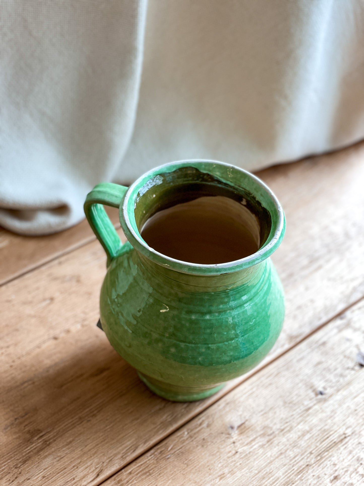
> whether the pot rim is farther from the viewer than the pot handle
Answer in JSON.
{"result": false}
> Based on this photo, what's the distance between the pot base @ (178, 390) and the pot handle @ (102, 217) in meters? Answer in JSON.
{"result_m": 0.163}
> Work out which of the pot base and the green glazed pot is closer to the camera. Answer in JSON.
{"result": "green glazed pot"}
> What depth would a depth sensor at the camera report for the pot neck in meters? Answer in JSON.
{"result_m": 0.510}
> Compute the depth of the surface at (138, 17) in camera coordinates. Give it in meters. Answer in JSON.
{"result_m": 0.732}
> If I'm looking through this camera, how far away is the surface at (61, 112) in meters? Answer in JSON.
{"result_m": 0.790}
